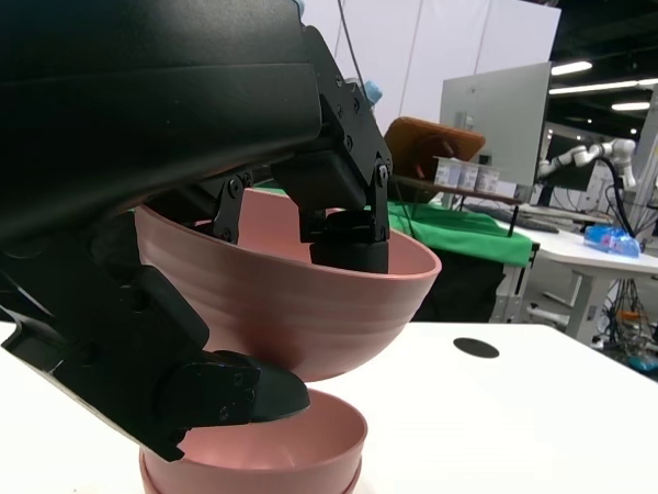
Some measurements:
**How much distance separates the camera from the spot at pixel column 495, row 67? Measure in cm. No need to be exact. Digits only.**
229

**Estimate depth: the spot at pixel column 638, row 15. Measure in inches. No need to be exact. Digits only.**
144

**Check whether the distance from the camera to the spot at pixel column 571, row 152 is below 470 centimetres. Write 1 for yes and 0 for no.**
1

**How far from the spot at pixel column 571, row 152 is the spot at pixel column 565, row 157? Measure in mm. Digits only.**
45

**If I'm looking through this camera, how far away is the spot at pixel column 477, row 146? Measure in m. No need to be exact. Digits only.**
1.09

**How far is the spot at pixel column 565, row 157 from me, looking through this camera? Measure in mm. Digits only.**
2330

